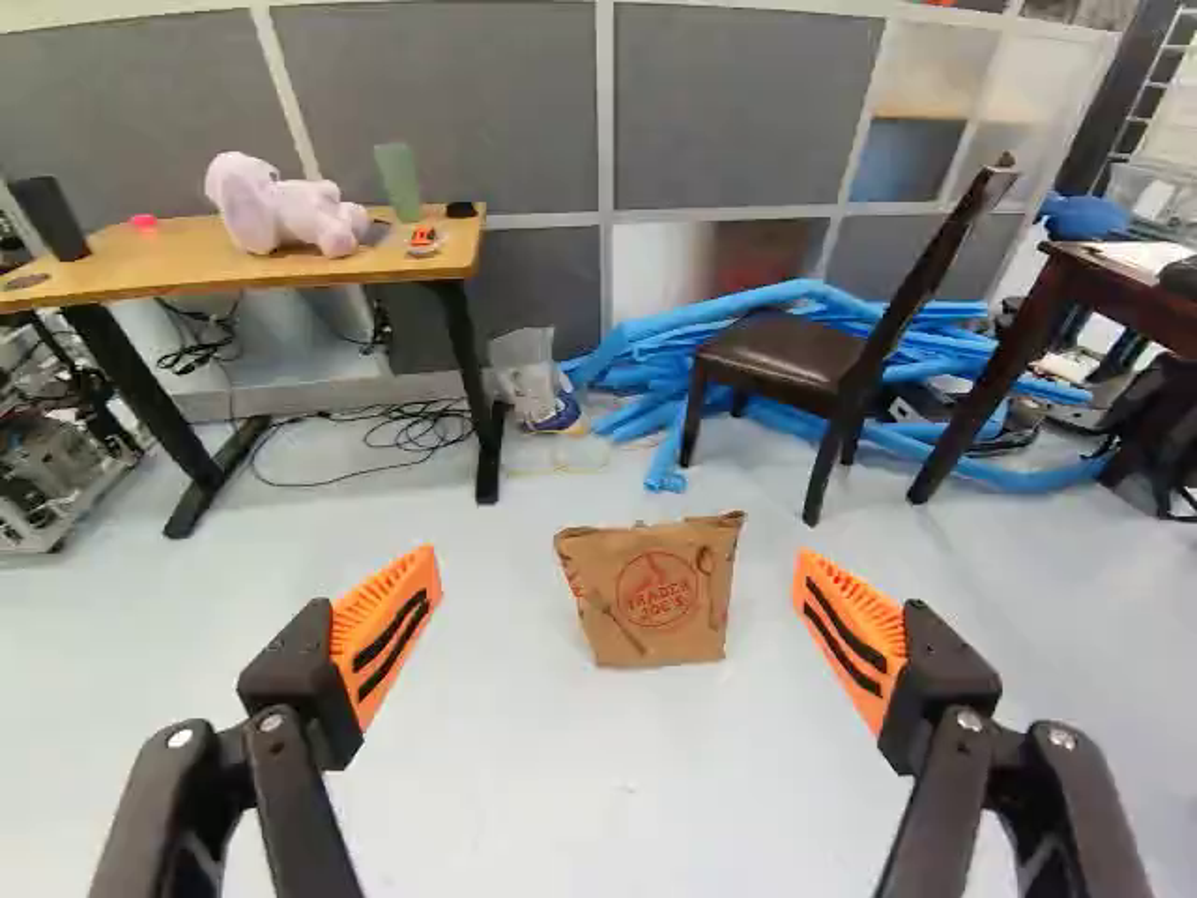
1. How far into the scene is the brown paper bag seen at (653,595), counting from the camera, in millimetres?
It's roughly 970 millimetres from the lens.
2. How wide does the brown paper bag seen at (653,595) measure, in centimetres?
My estimate is 33 centimetres.
